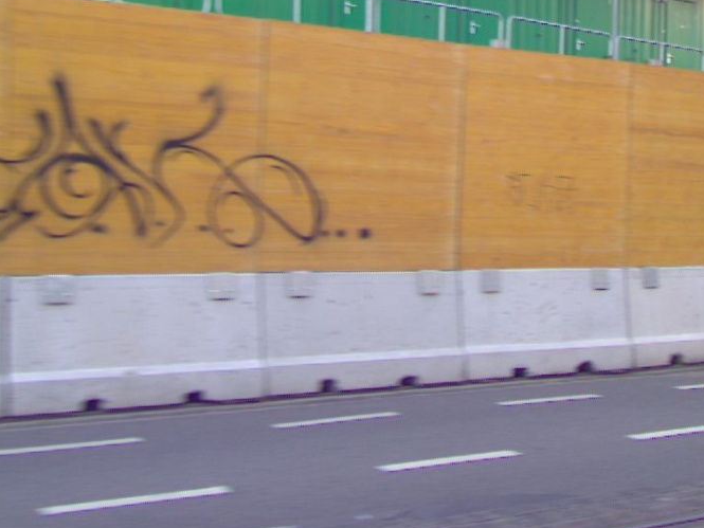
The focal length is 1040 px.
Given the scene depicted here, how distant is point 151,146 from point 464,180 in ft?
9.85

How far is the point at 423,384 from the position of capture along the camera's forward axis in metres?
9.33

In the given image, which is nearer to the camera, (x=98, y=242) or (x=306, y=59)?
(x=98, y=242)

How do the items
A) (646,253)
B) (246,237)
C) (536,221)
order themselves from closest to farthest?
(246,237)
(536,221)
(646,253)

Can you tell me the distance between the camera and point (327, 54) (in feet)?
29.0

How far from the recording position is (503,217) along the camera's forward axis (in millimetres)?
9928

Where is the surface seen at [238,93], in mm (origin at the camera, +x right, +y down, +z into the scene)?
(-921, -1343, 8487)

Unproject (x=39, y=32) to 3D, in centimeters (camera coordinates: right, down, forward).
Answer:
(-230, -164, 771)

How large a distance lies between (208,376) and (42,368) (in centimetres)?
125

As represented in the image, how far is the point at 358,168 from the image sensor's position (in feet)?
30.0

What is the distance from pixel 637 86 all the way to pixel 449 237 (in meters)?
2.68

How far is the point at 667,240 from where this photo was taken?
35.9 feet

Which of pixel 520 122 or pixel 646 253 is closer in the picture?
pixel 520 122

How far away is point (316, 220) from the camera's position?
29.5 feet

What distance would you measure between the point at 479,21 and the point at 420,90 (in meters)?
8.11

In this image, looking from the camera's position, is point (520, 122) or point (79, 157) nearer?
point (79, 157)

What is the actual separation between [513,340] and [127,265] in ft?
12.3

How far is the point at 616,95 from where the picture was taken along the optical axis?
10.4 metres

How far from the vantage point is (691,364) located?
10783 millimetres

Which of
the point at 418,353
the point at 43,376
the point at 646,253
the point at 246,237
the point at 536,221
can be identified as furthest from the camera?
the point at 646,253

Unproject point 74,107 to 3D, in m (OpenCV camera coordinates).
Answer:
(-2.08, -1.14, 7.88)

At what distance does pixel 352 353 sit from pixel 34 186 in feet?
9.66

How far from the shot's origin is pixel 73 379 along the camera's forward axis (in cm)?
787
